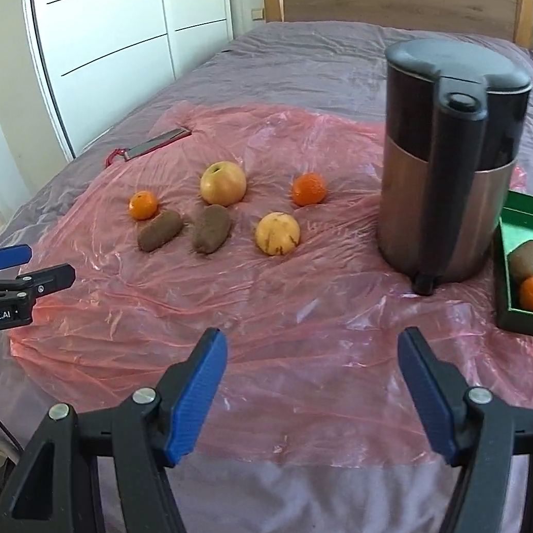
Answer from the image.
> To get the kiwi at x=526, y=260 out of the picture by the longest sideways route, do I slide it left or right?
left
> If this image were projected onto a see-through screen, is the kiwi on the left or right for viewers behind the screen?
left
